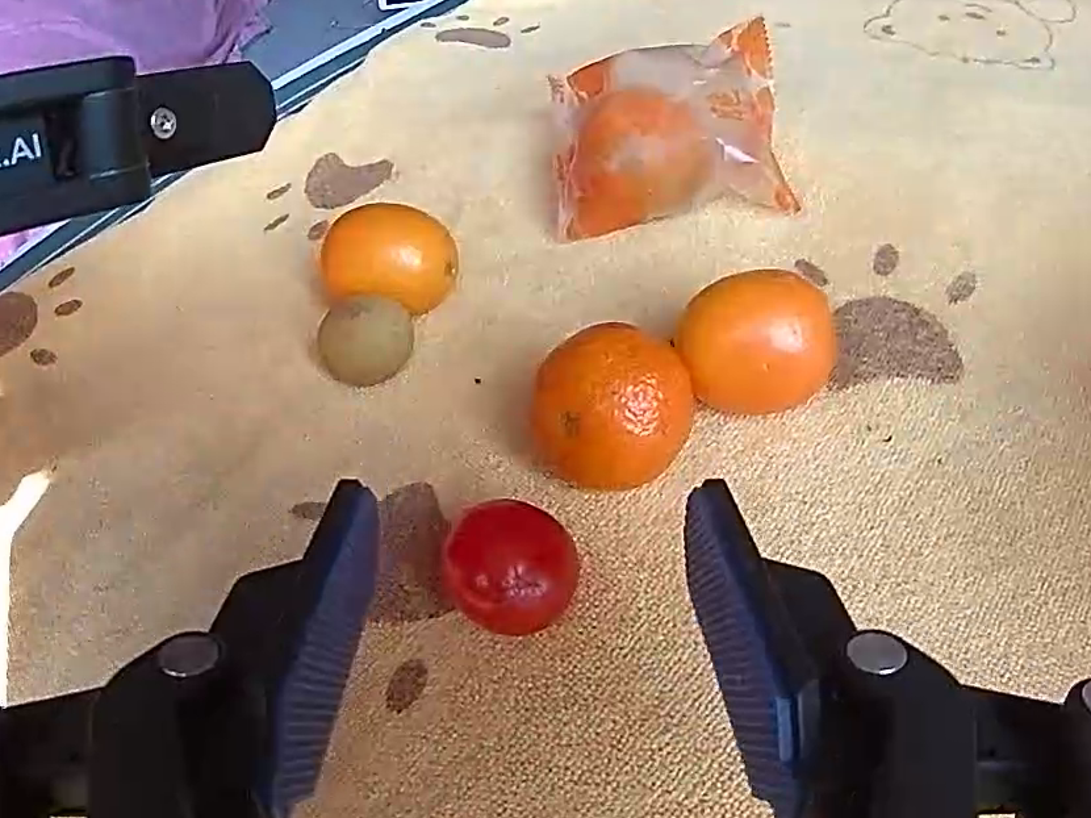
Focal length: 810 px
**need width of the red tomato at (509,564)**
3.1 cm

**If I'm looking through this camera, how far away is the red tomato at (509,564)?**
16.2 cm

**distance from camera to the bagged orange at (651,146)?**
26.1 cm

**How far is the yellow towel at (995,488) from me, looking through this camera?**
17.0 cm

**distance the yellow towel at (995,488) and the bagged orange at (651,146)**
15.1 cm

